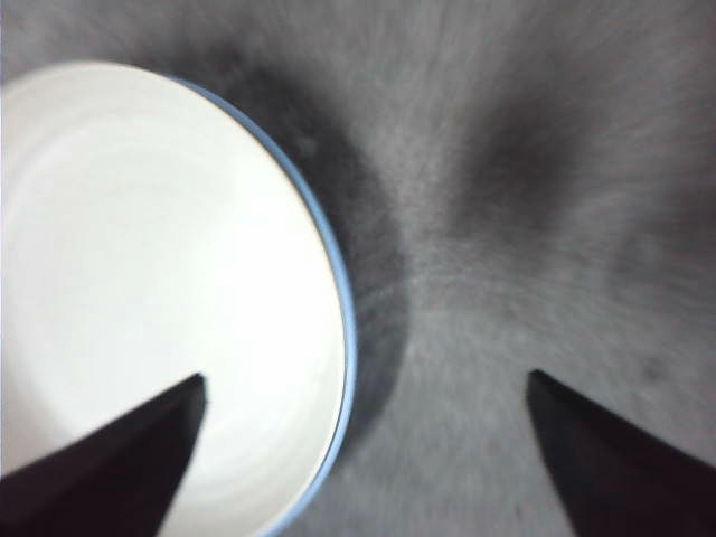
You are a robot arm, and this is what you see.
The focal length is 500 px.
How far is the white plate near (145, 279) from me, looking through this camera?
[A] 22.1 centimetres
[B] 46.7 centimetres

[A]

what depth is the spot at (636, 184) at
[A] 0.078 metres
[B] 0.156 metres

[B]

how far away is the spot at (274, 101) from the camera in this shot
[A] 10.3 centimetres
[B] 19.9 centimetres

[B]

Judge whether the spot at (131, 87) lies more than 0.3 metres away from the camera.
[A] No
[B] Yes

[A]

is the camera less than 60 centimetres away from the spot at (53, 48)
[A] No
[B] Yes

[B]

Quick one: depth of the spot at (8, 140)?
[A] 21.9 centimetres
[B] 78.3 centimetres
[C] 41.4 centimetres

[A]

